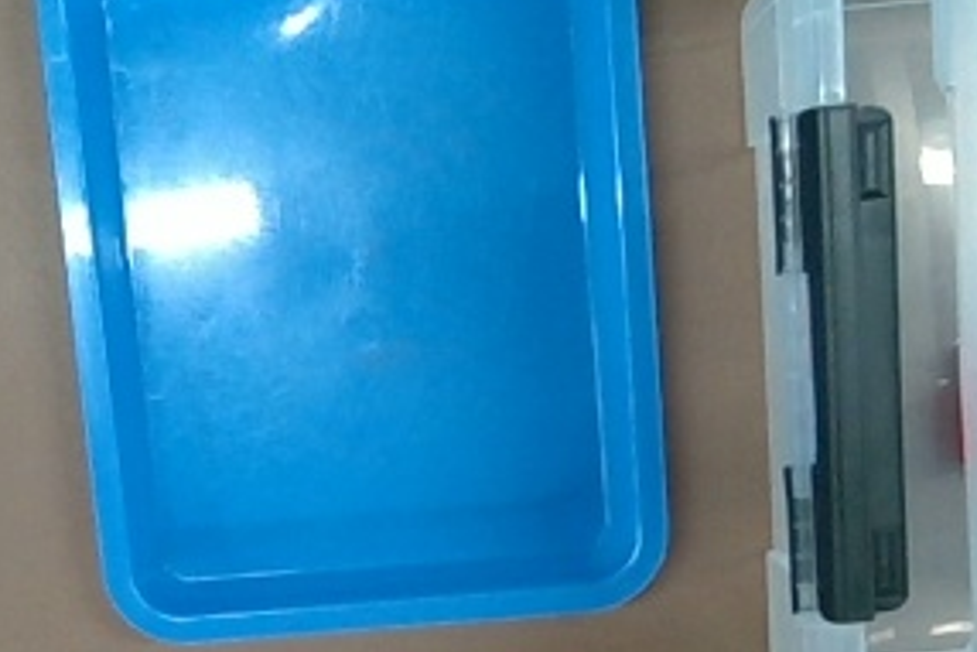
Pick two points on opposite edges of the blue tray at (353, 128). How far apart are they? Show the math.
True span ≈ 26.5 cm
Edges: (69, 281), (648, 229)
Span in the image = √((648 - 69)² + (281 - 229)²) = 581 px
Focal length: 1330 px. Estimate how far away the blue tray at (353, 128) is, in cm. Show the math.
Depth = focal length × true span / span in the image = 1330 × 26.5 / 581 = 60.7 cm
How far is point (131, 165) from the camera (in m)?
0.62
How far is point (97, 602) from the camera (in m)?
0.66
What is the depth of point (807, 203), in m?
0.46
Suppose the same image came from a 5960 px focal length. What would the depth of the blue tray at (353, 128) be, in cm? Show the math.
Depth = focal length × true span / span in the image = 5960 × 26.5 / 581 = 271.8 cm
